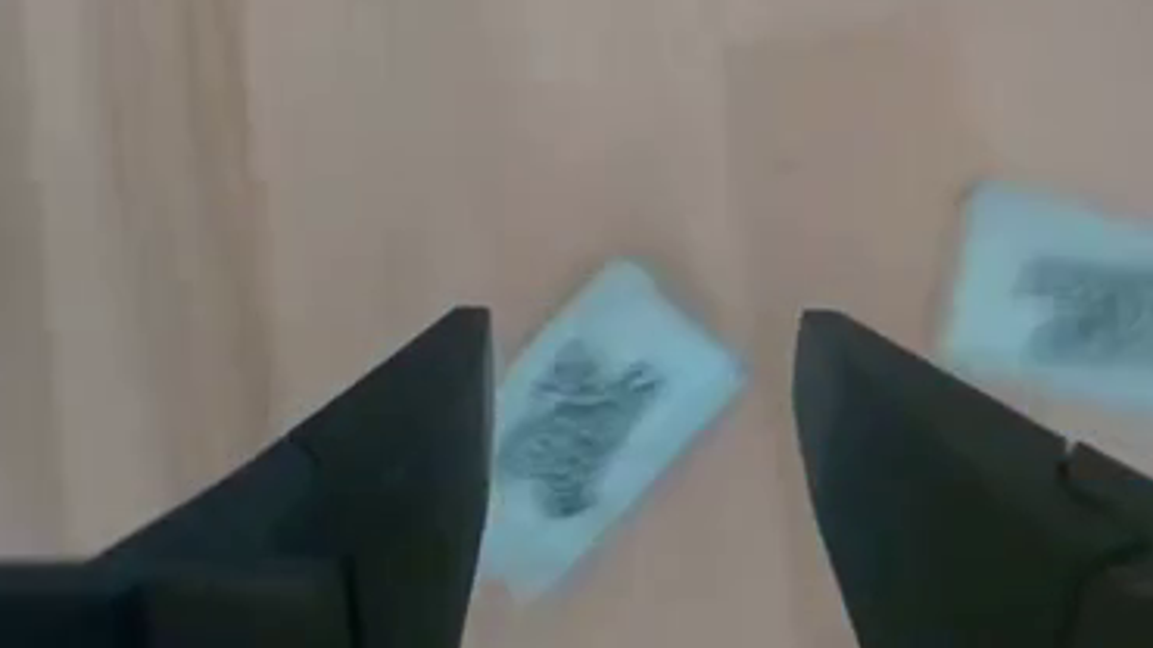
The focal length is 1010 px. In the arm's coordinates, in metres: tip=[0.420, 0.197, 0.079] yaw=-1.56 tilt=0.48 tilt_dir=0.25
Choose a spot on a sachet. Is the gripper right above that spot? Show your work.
Sachet: at (602, 409)
Going straight down, the gripper lands at: (658, 333)
Gap right in the image: about -0.011 m
Gap up in the image: about -0.015 m
Image right, in the arm's axes = (cos(yaw), sin(yaw)) = (cos(-1.56), sin(-1.56)) = (0.011, -1.000)
Image up, in the arm's axes = (-sin(yaw), cos(yaw)) = (1.000, 0.011)
Move = gap right * image right + gap up * image up = -0.011 * (0.011, -1.000) + (-0.015) * (1.000, 0.011) = (-0.015, 0.011) m
Goal = tip + move = (0.420, 0.197) + (-0.015, 0.011) = (0.405, 0.208) m
Distance to move = sqrt((-0.015)^2 + 0.011^2) = 0.019 m
Lined up (within 0.02 m)? 0.019 < 0.02, so yes
